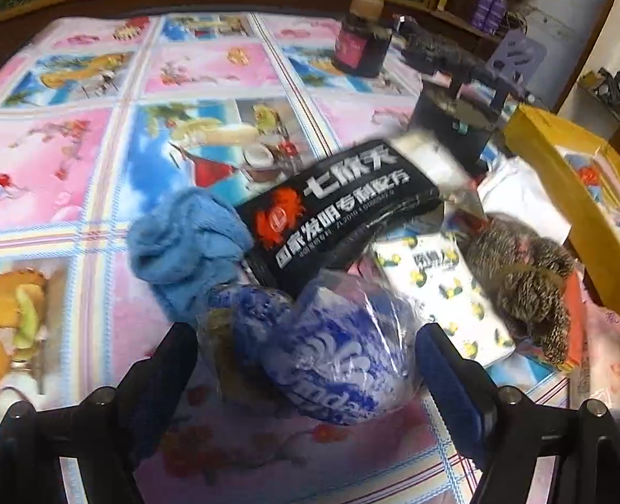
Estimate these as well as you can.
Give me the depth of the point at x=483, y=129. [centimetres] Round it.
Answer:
around 19 cm
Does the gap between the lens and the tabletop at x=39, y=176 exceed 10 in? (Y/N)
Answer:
N
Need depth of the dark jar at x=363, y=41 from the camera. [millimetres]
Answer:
around 293 mm
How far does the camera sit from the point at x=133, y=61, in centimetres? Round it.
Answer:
around 27 cm
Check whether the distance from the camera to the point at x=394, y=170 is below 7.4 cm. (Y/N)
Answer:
N
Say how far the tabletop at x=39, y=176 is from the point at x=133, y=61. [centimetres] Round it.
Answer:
around 19 cm
